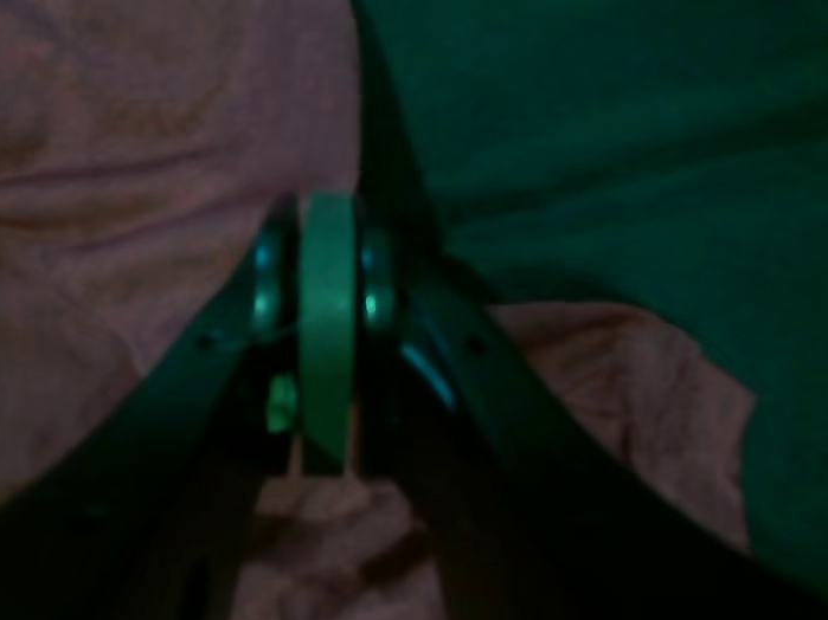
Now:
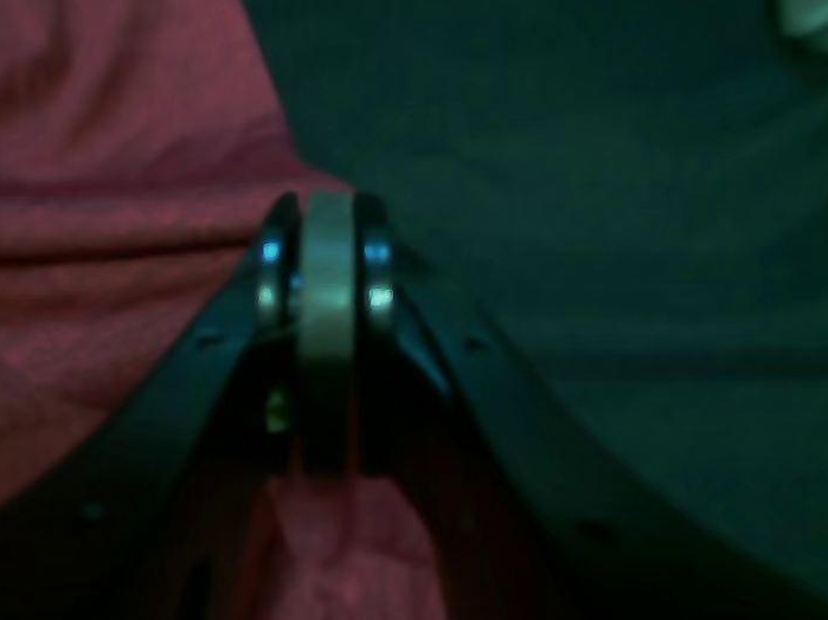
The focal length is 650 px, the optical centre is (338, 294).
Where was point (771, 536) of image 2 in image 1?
out of view
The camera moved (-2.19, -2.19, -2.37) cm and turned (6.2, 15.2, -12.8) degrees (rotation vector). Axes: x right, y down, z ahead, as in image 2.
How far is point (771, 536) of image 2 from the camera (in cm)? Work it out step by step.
Match in image 1: out of view, so can't triangulate
Estimated depth ≈ 21.8 cm
